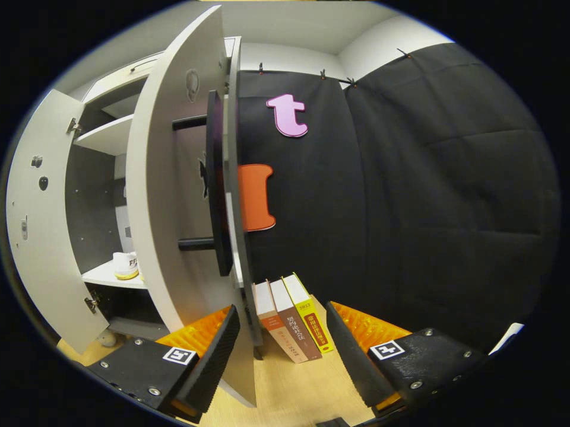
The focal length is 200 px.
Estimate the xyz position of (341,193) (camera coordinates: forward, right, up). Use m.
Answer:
(0.864, 0.267, 0.111)

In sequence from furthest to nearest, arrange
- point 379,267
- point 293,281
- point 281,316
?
point 379,267
point 293,281
point 281,316

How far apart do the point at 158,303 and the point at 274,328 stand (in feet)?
1.169

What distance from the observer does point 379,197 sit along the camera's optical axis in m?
0.819

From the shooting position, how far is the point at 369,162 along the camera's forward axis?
2.766 feet

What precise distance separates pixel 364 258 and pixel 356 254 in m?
0.057

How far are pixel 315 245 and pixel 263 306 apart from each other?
53.5 centimetres

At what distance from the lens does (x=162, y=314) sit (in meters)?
0.086

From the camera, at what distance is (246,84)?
770 mm

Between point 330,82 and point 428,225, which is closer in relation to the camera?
point 428,225

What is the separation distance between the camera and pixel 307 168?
0.846 metres

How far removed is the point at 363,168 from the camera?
2.895ft

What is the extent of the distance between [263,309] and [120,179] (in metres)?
0.727

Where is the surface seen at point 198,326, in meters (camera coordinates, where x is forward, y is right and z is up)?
(0.095, -0.058, -0.086)

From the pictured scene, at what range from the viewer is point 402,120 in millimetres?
633

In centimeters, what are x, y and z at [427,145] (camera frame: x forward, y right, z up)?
(56.1, 59.5, 32.5)

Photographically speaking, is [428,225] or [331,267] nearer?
[428,225]

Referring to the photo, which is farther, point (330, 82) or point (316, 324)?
point (330, 82)

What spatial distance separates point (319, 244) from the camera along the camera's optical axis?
86.8cm

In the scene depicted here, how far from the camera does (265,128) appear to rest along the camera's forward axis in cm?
80.3

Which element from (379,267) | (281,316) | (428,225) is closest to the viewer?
(281,316)

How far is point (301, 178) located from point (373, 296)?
79.0cm

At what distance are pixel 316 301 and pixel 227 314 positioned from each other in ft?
2.563
